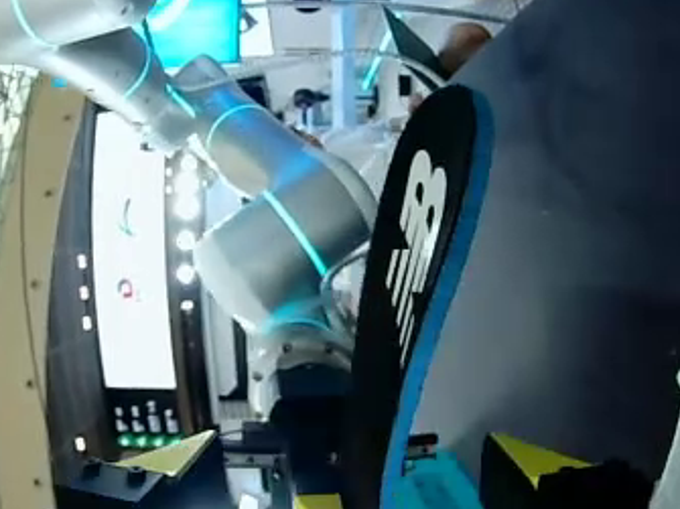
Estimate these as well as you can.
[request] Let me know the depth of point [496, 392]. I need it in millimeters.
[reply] 521 millimeters
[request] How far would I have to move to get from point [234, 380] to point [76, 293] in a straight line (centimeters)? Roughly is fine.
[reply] 314 centimeters
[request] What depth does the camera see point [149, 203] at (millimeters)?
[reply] 6316 millimeters
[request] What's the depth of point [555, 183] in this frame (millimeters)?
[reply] 388 millimeters
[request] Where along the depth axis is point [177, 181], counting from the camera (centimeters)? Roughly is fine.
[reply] 657 centimeters
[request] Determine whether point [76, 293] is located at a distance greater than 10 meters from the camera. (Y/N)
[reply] N
